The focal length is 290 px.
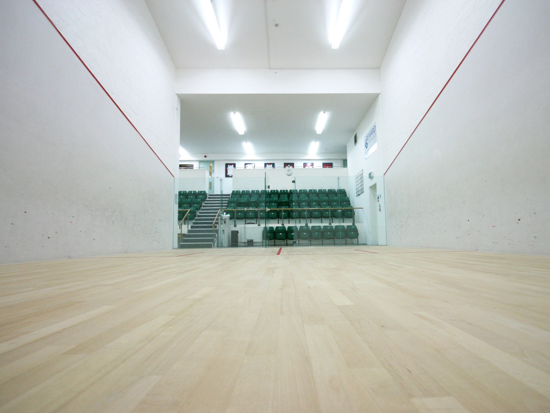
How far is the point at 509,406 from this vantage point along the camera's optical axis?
11.1 inches

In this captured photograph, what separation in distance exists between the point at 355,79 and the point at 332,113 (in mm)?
1130

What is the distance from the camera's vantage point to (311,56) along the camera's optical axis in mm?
5921

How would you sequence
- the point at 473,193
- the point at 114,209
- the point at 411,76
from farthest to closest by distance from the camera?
the point at 411,76 > the point at 114,209 > the point at 473,193

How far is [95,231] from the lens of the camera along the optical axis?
11.4ft

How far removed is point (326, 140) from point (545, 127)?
7.46m

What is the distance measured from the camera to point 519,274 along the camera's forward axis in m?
1.28

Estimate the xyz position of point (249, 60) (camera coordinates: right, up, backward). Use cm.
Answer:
(-51, 302, -607)

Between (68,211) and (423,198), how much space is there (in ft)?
14.7

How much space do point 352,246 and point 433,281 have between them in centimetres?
476

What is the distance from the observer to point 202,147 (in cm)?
1041

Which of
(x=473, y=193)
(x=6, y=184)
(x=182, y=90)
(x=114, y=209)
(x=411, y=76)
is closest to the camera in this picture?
(x=6, y=184)

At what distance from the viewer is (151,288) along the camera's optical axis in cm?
114

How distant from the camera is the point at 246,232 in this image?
596cm

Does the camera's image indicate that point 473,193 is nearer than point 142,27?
Yes

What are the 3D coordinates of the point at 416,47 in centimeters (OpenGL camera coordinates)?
(223, 251, -448)

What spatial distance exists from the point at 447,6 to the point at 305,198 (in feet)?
12.2

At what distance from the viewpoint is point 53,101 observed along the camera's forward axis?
287cm

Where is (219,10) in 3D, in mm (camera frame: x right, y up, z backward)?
(-917, 3279, -4923)

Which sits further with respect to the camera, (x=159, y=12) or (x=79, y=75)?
(x=159, y=12)

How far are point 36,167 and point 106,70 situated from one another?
6.07ft

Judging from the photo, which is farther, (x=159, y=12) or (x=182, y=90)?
(x=182, y=90)

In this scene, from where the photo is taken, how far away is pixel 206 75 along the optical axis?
628 cm
